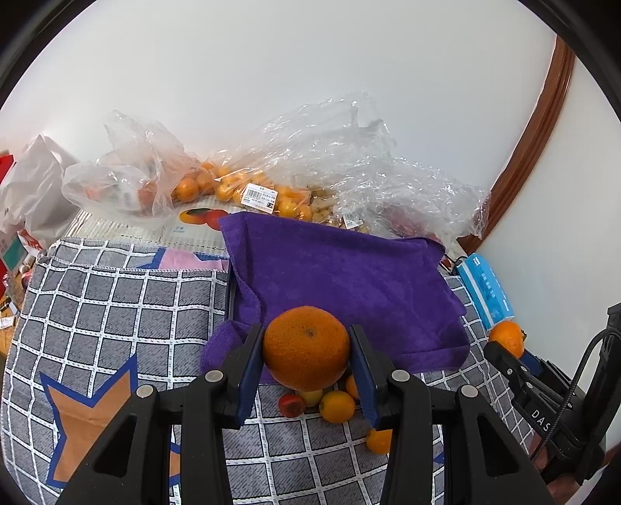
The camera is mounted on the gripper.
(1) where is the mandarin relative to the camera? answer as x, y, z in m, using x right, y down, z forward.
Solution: (0.001, 0.033, 0.095)
